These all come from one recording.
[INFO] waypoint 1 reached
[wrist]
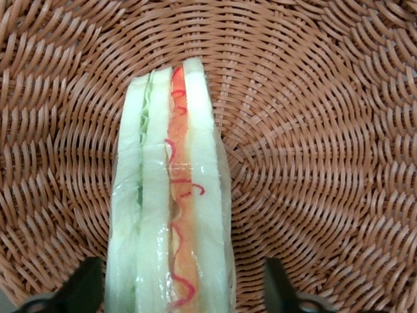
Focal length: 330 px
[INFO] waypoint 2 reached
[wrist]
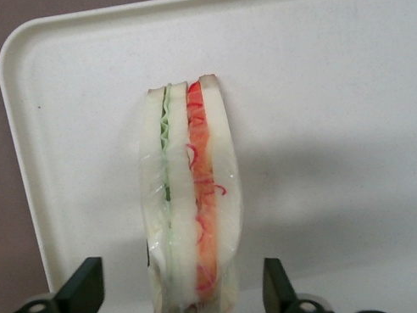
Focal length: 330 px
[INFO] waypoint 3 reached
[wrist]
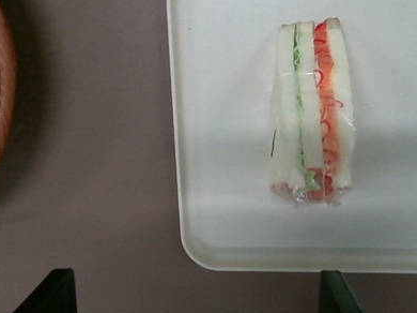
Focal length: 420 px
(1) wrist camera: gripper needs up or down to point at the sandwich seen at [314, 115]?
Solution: Up
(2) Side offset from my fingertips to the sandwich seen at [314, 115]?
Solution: Right: 0.067 m
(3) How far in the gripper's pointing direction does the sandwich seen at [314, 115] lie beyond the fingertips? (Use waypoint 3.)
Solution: Approximately 0.122 m
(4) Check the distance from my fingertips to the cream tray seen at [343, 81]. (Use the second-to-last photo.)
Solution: Approximately 0.156 m
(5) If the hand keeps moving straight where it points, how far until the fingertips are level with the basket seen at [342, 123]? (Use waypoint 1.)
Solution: Approximately 0.062 m
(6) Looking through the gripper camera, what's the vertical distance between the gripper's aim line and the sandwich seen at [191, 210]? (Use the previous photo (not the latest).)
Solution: Up: 0.032 m
